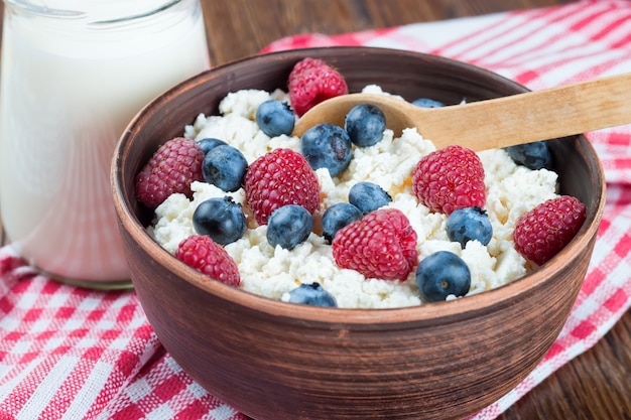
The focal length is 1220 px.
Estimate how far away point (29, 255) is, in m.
0.454
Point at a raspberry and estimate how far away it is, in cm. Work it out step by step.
Position in the image: (377, 246)
Opposite edges: (333, 247), (415, 244)
Apparent size = sqrt((415 - 333)**2 + (247 - 244)**2) = 82 px
Real size ~ 2.3 cm
Distance = focal length * real size / apparent size = 1220 * 2.3 / 82 = 34.2 cm
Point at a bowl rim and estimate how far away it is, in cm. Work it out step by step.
Position in the image: (336, 312)
Opposite edges: (114, 199), (582, 280)
Apparent size = sqrt((582 - 114)**2 + (280 - 199)**2) = 475 px
Real size ~ 12.6 cm
Distance = focal length * real size / apparent size = 1220 * 12.6 / 475 = 32.4 cm
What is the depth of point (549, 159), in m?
0.404
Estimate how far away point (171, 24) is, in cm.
41.5
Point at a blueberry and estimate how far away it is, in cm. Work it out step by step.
Position in the image: (443, 276)
Opposite edges: (416, 282), (469, 271)
Apparent size = sqrt((469 - 416)**2 + (282 - 271)**2) = 54 px
Real size ~ 1.5 cm
Distance = focal length * real size / apparent size = 1220 * 1.5 / 54 = 33.9 cm
